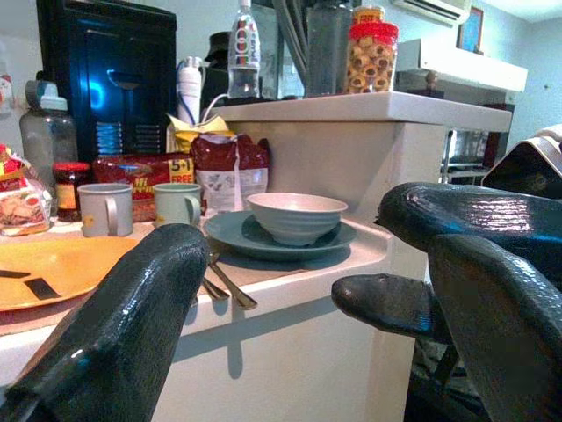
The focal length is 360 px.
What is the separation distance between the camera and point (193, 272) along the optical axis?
0.09m

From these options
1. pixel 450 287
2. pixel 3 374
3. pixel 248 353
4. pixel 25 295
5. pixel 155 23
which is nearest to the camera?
pixel 450 287

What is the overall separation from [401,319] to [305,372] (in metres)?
0.44

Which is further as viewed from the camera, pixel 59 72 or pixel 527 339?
pixel 59 72

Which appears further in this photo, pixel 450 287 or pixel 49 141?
pixel 49 141

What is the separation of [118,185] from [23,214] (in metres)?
0.15

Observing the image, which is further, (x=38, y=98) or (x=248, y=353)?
(x=38, y=98)

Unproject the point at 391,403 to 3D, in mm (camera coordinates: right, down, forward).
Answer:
(195, 357, 660)

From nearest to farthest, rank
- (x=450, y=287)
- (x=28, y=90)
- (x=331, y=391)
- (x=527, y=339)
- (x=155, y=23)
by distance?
(x=527, y=339), (x=450, y=287), (x=331, y=391), (x=28, y=90), (x=155, y=23)

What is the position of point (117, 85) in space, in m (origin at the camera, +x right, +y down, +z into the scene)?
(-0.392, -0.291, 0.823)

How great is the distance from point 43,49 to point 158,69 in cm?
23.6

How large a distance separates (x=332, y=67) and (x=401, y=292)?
0.72 meters

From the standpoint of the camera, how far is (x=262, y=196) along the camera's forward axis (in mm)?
627

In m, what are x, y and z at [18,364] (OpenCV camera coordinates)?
(-0.226, 0.129, 0.299)

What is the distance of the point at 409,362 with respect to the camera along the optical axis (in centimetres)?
65.6

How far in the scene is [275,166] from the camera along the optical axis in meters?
0.81

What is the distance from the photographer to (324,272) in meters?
0.48

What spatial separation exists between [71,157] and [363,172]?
1.919 feet

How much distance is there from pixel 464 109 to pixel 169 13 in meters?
0.72

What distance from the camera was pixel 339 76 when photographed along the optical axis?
2.536 feet

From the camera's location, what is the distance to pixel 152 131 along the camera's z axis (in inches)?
34.83

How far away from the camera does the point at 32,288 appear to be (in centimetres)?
39.2

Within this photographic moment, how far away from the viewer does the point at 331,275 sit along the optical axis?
1.587ft
